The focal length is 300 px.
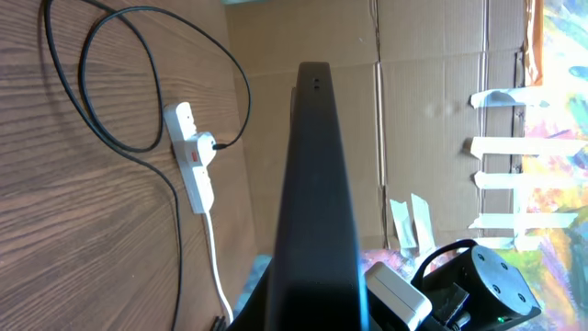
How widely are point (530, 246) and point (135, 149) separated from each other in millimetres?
1188

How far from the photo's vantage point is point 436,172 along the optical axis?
0.95 m

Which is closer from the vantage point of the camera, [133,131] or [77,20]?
[77,20]

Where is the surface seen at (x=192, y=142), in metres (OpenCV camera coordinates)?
(-0.169, -0.038, 0.491)

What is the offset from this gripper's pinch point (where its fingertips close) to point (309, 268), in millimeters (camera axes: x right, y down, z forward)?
(4, -14, -38)

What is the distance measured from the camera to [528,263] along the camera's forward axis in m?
0.99

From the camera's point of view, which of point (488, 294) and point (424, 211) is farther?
point (424, 211)

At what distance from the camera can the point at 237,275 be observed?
2.566 ft

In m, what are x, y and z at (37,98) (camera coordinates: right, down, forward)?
(-0.232, -0.061, 0.266)

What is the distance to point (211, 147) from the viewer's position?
0.53m

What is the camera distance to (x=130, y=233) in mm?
376

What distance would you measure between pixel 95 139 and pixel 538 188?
117.4 cm

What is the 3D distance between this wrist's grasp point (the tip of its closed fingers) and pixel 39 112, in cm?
29.8

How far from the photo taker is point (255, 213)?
1.01m

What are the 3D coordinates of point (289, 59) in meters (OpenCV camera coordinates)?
(-0.016, -0.325, 0.908)

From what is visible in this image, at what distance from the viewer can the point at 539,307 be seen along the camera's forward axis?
0.785 ft

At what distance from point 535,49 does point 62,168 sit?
44.72 inches

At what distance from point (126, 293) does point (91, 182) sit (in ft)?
0.47

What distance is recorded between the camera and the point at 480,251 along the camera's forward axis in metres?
0.25

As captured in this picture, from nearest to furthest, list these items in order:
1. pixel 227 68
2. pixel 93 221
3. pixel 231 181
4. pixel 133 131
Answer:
pixel 93 221 < pixel 133 131 < pixel 231 181 < pixel 227 68

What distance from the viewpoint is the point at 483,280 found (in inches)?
8.79

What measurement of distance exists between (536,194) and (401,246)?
45.2 cm

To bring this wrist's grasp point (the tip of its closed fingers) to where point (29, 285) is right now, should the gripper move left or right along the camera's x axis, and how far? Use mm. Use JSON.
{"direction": "left", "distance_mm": 219}

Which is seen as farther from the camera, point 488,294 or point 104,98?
point 104,98

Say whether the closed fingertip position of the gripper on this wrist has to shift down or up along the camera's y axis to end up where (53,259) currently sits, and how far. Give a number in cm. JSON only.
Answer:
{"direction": "down", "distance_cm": 5.1}

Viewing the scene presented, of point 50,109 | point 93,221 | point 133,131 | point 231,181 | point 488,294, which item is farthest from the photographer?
point 231,181

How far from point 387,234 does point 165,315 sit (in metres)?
1.01
